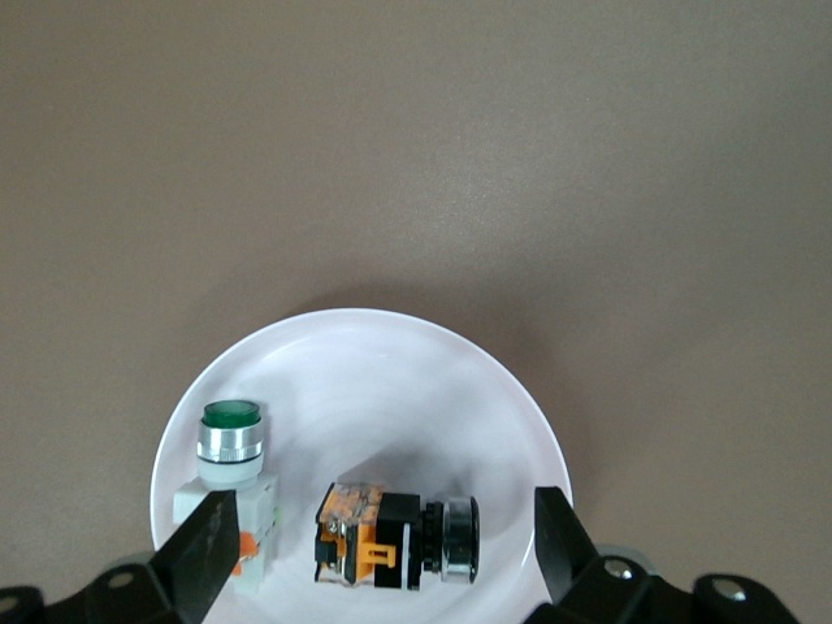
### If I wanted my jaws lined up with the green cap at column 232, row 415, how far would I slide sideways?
Left by 6.8cm

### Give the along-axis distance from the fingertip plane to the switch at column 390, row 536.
3.4cm

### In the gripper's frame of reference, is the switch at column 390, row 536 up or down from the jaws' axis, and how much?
Down by 3.4cm

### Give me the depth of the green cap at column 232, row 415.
21.2cm

